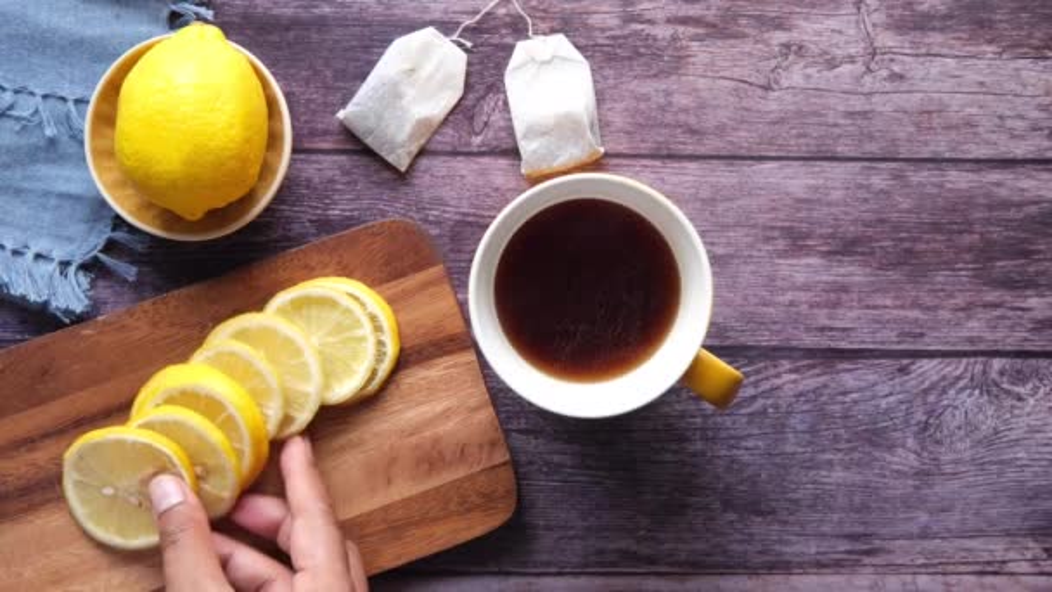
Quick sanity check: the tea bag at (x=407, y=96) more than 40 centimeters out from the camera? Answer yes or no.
yes
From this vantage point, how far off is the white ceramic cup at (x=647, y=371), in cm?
56.1 centimeters
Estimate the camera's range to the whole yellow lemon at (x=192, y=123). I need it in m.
0.540 meters
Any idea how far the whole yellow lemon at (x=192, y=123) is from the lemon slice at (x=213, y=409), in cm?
11.1 centimeters
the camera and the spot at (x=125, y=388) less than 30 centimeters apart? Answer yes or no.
no
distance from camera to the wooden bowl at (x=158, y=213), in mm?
584 millimeters
